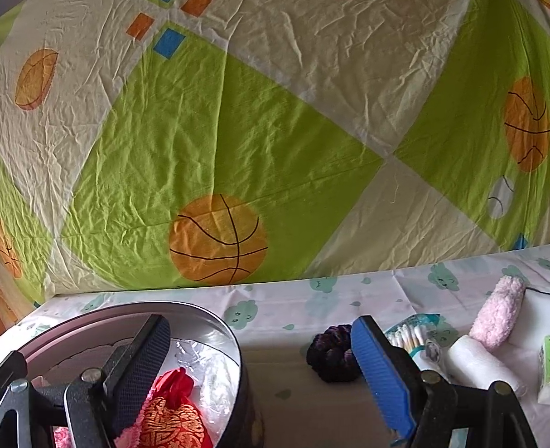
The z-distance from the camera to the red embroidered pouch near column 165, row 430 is 5 inches.
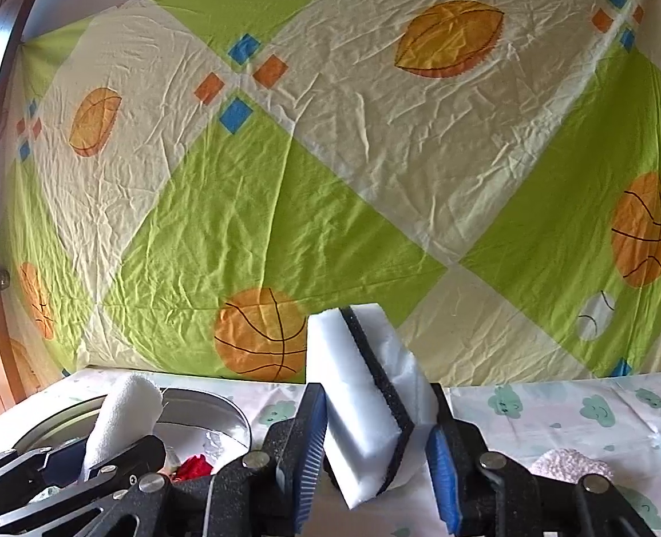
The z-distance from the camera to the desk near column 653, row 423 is 10 inches.
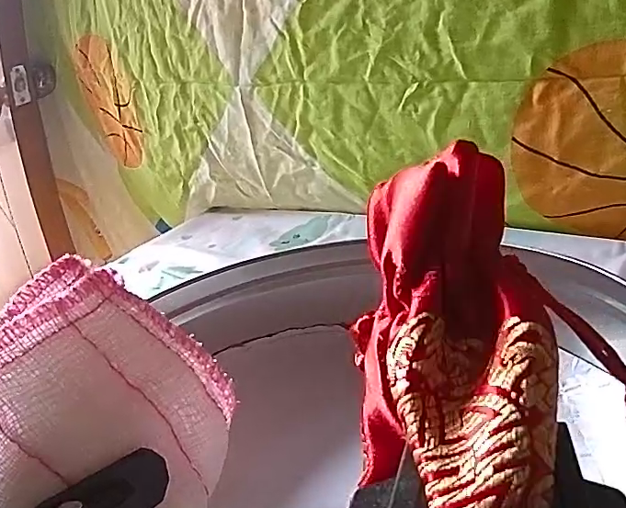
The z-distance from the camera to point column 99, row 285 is 7 inches.
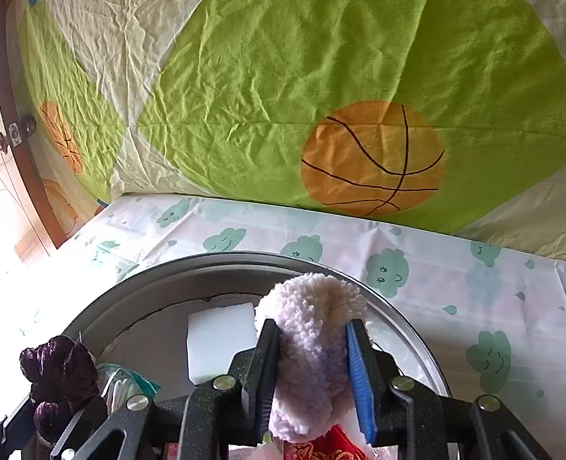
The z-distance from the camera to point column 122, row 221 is 16 inches.
